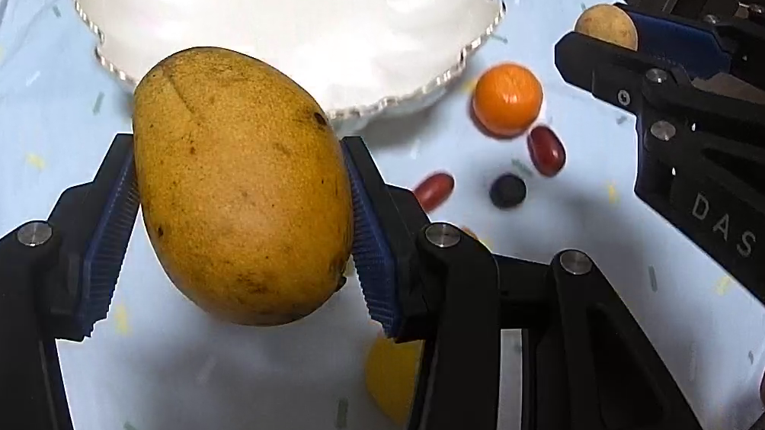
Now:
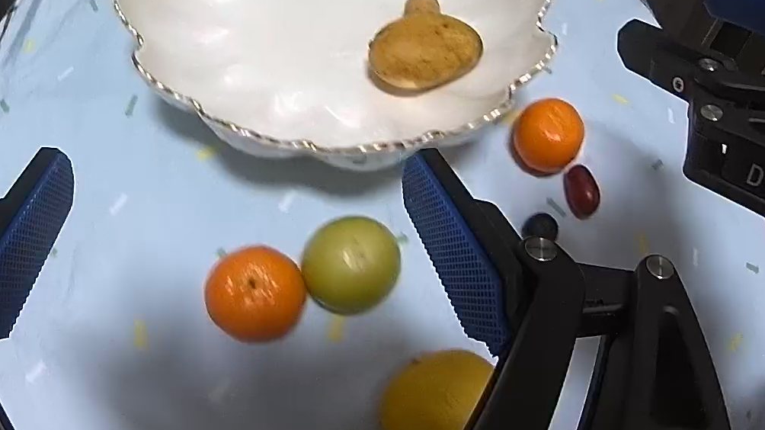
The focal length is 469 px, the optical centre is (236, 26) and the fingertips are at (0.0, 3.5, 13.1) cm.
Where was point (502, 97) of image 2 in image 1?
[453, 62]
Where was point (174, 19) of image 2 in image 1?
[134, 16]
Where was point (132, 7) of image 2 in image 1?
[92, 6]
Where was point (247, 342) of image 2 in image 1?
[223, 320]
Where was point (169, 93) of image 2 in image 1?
[132, 84]
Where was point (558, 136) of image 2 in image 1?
[515, 99]
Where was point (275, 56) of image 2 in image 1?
[232, 42]
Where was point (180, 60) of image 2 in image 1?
[141, 53]
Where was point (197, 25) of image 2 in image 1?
[156, 20]
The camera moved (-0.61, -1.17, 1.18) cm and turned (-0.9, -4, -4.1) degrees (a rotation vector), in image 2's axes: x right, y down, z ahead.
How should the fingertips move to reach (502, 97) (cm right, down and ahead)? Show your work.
Same point in image 1: (453, 62)
Lens distortion: too large to triangulate
Depth by eye ~ 20.7 cm
Right of the camera ~ 13.4 cm
Down from the camera ~ 3.6 cm
Offset = (right, down, depth) - fingertips = (13.4, 3.6, 20.7) - (0.0, 3.5, 13.1) = (13.4, 0.1, 7.6) cm
Between the fingers? no
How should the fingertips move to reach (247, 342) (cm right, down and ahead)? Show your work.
Same point in image 1: (223, 320)
Lens distortion: too large to triangulate
Depth by eye ~ 18.7 cm
Right of the camera ~ 0.5 cm
Down from the camera ~ 15.1 cm
Offset = (right, down, depth) - fingertips = (0.5, 15.1, 18.7) - (0.0, 3.5, 13.1) = (0.5, 11.6, 5.6) cm
Between the fingers? no
